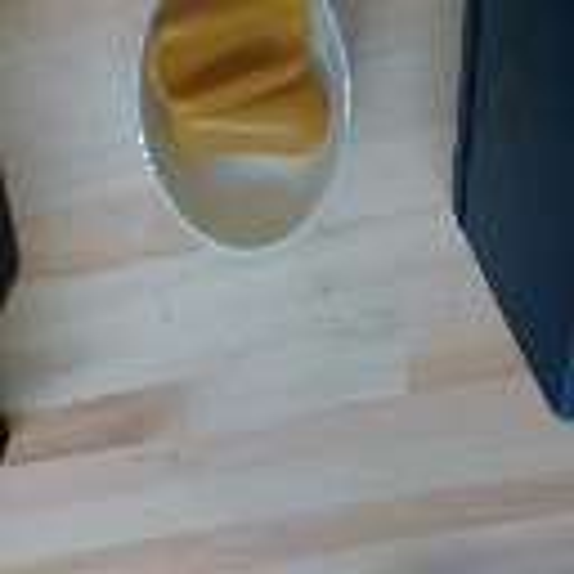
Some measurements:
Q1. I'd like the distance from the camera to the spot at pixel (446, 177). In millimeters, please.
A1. 334 mm

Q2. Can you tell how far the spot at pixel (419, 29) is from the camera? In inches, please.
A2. 12.0 in

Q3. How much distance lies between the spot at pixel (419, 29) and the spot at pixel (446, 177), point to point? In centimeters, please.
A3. 6.7 cm

